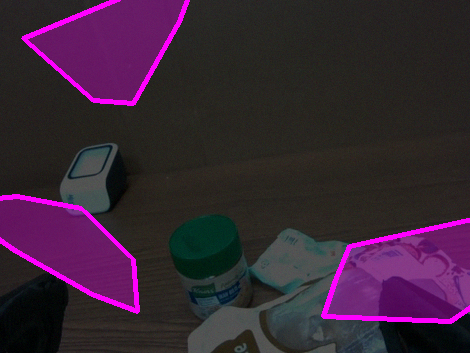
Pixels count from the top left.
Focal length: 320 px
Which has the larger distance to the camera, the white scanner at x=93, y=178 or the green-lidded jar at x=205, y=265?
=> the white scanner
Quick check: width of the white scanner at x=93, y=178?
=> 11.8 cm
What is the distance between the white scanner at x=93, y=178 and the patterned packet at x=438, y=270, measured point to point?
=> 50.5 cm
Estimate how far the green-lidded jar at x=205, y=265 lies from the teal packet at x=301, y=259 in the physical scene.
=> 11.1 cm
